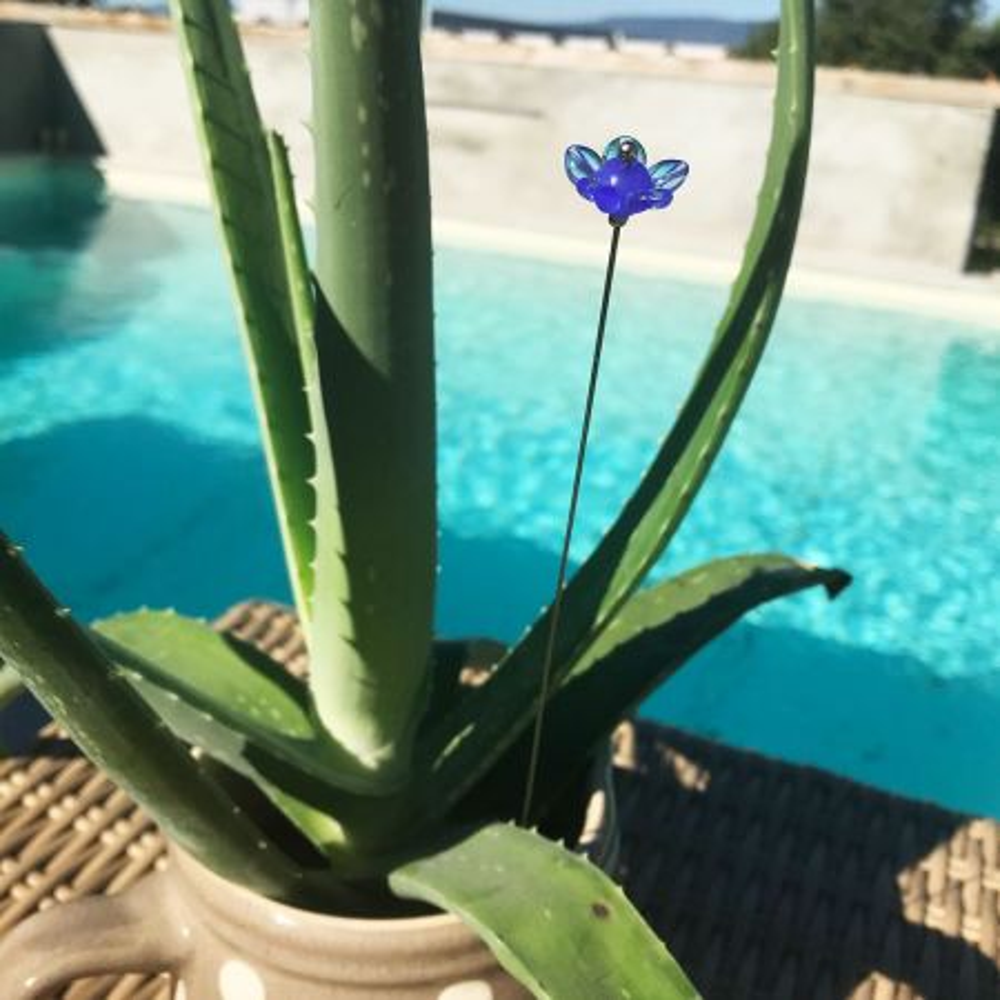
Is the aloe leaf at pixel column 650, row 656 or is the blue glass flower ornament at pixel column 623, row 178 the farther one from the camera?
The aloe leaf.
